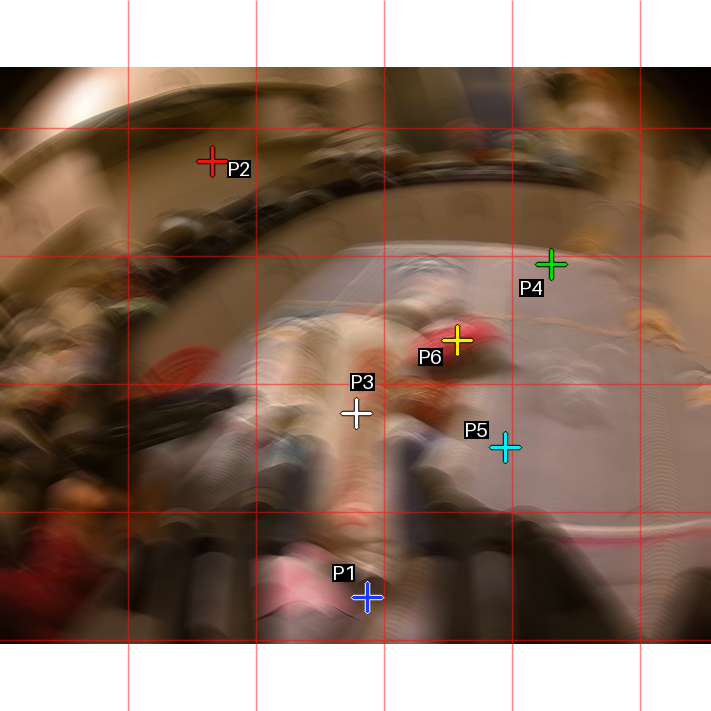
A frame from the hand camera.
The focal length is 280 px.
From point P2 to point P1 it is 1949 mm.
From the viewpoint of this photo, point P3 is 109 mm away.
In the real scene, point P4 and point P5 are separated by 389 mm, point to point.
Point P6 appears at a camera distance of 231 mm.
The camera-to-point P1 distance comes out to 126 mm.
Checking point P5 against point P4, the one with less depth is point P5.
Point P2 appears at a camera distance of 1198 mm.
